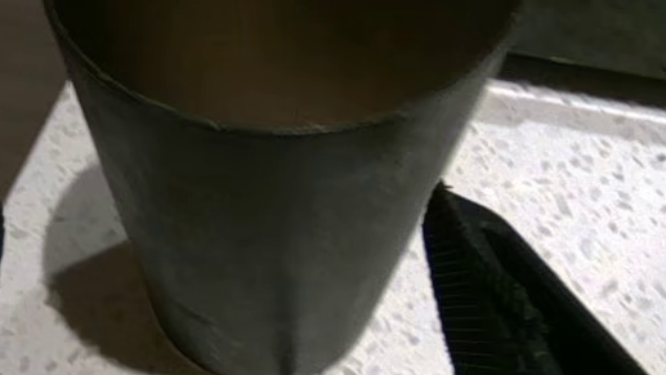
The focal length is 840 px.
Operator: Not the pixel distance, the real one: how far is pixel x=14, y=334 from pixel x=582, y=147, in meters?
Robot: 0.173 meters
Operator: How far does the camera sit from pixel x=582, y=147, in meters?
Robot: 0.265 meters
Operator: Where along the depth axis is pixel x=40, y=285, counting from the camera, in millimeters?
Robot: 222 millimeters
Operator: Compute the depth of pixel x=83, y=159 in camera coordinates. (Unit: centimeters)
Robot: 24.8 centimeters
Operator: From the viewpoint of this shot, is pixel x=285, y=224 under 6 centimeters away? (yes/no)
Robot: no
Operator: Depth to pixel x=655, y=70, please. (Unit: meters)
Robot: 0.265 meters
